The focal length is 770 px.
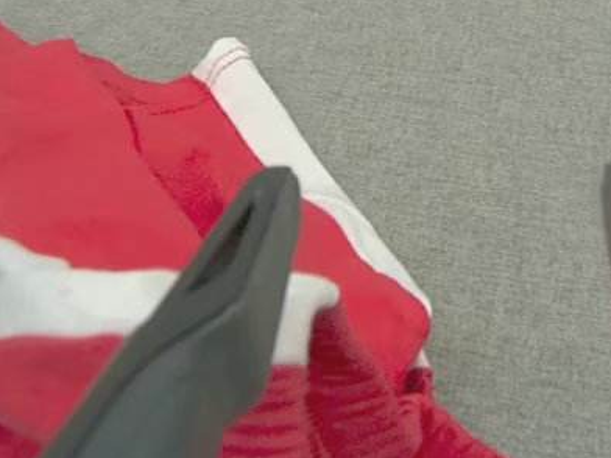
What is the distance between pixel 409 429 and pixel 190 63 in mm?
201

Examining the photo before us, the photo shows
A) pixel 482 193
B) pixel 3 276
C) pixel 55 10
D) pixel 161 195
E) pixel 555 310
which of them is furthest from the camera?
pixel 55 10

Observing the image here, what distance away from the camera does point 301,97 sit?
0.973 ft

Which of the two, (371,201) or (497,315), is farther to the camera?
(371,201)

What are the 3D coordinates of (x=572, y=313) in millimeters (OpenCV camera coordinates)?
(80, 26, 225)

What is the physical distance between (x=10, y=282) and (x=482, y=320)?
5.03 inches

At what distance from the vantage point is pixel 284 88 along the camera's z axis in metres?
0.302

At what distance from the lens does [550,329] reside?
223 millimetres

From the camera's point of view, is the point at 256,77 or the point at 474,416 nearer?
the point at 474,416

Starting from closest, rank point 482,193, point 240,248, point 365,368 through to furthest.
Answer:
point 240,248
point 365,368
point 482,193

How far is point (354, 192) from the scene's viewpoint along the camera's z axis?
264 millimetres

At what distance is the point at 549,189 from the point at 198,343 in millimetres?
196

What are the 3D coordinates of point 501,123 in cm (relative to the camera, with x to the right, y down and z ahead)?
(7.2, -3.8, 27.5)

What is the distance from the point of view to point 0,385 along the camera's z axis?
0.158 metres

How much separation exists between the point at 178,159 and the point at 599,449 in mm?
146

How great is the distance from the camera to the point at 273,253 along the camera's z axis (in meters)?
0.098

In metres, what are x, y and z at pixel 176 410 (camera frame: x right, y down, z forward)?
(-0.012, 0.017, 0.077)

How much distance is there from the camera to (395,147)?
274mm

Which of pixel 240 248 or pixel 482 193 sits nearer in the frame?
pixel 240 248

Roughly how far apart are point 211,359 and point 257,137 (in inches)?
7.53

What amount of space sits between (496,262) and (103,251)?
0.387ft

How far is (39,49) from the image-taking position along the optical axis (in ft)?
0.846

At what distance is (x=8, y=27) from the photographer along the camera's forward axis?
13.78 inches
